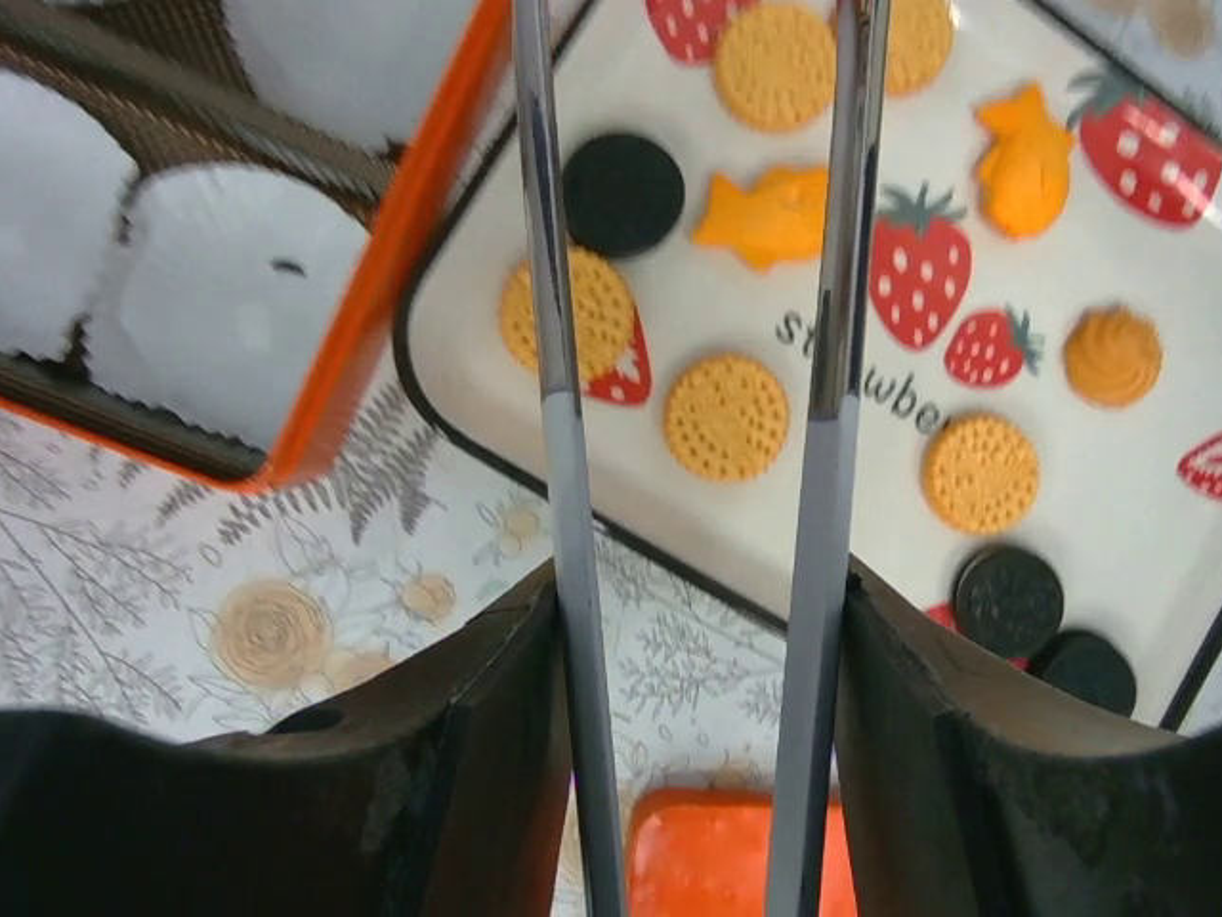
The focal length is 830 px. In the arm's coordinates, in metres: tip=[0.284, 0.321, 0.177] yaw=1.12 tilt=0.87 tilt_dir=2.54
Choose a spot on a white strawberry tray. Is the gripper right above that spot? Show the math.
White strawberry tray: pixel (1135, 497)
Spot straight below the gripper: (635, 506)
Error right in the picture ≈ 0.214 m
Error up in the picture ≈ 0.000 m
Picture right, in the arm's axes = (cos(yaw), sin(yaw)) = (cos(1.12), sin(1.12)) = (0.436, 0.900)
Picture up, in the arm's axes = (-sin(yaw), cos(yaw)) = (-0.900, 0.436)
Move = error right × picture right + error up × picture up = 0.214 × (0.436, 0.900) + 0.000 × (-0.900, 0.436) = (0.093, 0.193) m
New position = tip + move = (0.284, 0.321) + (0.093, 0.193) = (0.377, 0.514) m
Length of the move = √(0.093² + 0.193²) = 0.214 m
Lined up (within 0.02 m)? 0.214 ≥ 0.02, so no
